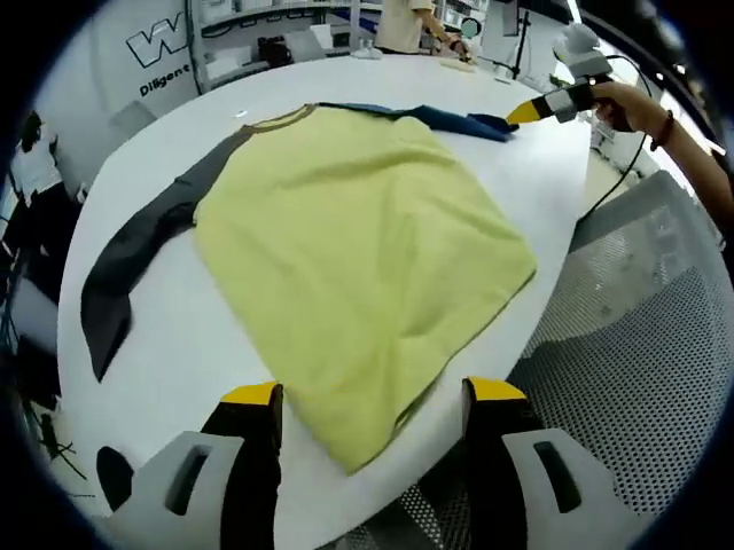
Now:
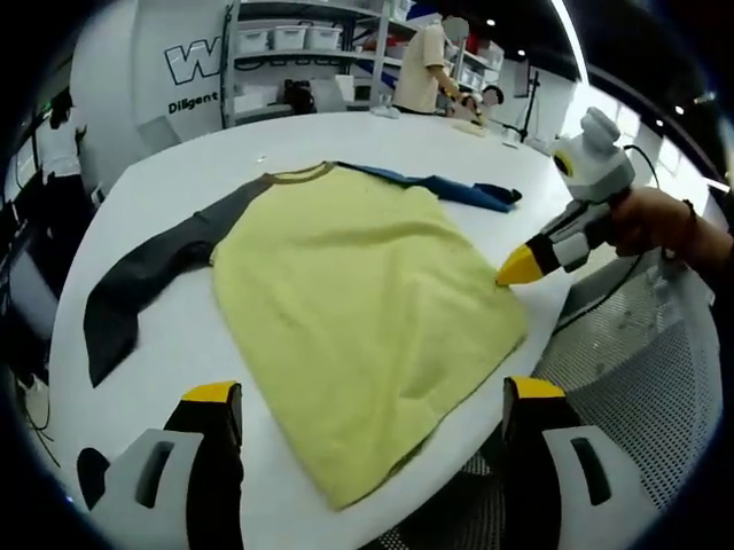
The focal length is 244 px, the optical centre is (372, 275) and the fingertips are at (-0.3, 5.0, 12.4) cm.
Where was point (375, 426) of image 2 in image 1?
[380, 375]
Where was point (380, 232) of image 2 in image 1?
[371, 163]
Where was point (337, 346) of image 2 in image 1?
[334, 289]
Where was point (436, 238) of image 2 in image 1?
[431, 165]
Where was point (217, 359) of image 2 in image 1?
[212, 323]
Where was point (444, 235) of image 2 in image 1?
[440, 161]
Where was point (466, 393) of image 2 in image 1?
[472, 334]
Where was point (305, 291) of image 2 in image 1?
[296, 234]
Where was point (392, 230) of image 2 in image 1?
[384, 160]
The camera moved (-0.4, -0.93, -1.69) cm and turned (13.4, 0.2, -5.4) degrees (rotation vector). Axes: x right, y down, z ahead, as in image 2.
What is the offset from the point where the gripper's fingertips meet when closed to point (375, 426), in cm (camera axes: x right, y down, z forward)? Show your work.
In image 1: (380, 375)
Lens distortion: too large to triangulate
Estimated depth ≈ 13.6 cm
Right of the camera ≈ 0.2 cm
Down from the camera ≈ 9.8 cm
From the fingertips = (right, down, depth) − fingertips = (0.2, 9.8, 13.6) − (-0.3, 5.0, 12.4) = (0.5, 4.8, 1.2) cm
Would the fingertips close on that exact spot? no
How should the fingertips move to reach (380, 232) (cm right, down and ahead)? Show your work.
In image 1: (371, 163)
Lens distortion: small
Without the rotation = (371, 163) rotated by (-13.4, -0.2, 5.4) degrees = (377, 227)
Disparity in y = 227 − 232 = -5 px, too small to triangulate
Estimated depth ≈ 27.4 cm
Right of the camera = (x − centre x) × depth / focal length = (380 − 372) × 27.4 / 244 = 0.9 cm
Down from the camera = (y − centre y) × depth / focal length = (232 − 275) × 27.4 / 244 = -4.8 cm
From the fingertips = (right, down, depth) − fingertips = (0.9, -4.8, 27.4) − (-0.3, 5.0, 12.4) = (1.2, -9.8, 15.0) cm
Would the fingertips close on that exact spot? no
